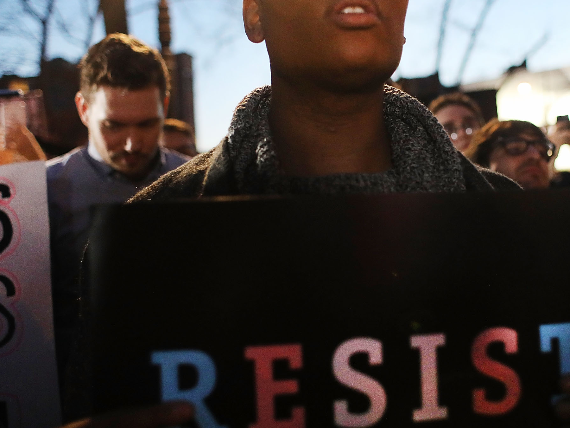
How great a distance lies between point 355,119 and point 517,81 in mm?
9674

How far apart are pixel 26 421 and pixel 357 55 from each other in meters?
1.90

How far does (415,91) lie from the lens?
14.3m

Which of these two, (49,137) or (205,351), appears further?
(49,137)

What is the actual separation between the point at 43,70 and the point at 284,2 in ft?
43.9

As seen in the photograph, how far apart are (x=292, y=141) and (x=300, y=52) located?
0.21 meters

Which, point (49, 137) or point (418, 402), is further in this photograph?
point (49, 137)

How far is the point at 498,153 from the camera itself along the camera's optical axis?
3.40 m

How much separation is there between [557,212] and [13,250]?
6.72 feet

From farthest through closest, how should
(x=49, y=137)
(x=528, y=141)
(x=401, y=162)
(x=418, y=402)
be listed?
(x=49, y=137) > (x=528, y=141) > (x=401, y=162) > (x=418, y=402)

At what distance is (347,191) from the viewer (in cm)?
117

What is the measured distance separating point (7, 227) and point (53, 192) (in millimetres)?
615

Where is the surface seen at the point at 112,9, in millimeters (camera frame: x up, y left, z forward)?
(2571, 2157, 8150)

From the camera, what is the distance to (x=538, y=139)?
3.39m

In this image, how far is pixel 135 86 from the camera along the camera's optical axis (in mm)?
2905

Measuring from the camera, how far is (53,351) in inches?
93.6

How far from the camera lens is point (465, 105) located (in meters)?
4.75

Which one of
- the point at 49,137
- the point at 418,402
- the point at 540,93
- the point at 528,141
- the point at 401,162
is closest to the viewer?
the point at 418,402

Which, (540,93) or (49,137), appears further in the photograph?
(49,137)

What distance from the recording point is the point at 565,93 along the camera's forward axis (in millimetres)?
10025

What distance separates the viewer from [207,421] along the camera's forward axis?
0.94 m

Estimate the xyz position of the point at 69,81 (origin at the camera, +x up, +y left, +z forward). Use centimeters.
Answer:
(275, 441, 1356)

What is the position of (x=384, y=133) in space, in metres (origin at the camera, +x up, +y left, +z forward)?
(0.18, -0.22, 1.36)
